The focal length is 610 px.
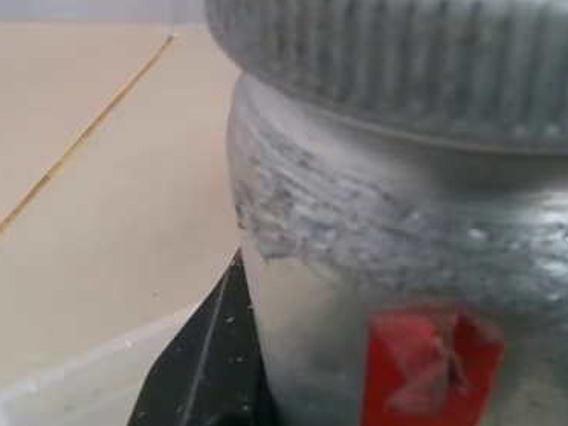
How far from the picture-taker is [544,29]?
43 mm

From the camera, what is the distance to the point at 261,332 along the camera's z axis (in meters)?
0.062

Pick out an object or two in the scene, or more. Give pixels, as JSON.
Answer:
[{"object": "jar", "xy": [480, 281]}]

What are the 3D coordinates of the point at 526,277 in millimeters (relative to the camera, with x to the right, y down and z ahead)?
(21, 6, 51)

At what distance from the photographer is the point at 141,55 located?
0.570 m

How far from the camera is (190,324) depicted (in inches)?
2.80

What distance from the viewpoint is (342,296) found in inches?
2.17

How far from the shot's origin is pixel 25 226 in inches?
14.23

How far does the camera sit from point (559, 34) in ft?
0.140

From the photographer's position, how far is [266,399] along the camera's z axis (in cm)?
6.3

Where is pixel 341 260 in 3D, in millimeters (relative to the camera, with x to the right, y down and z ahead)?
(5, 4, 55)
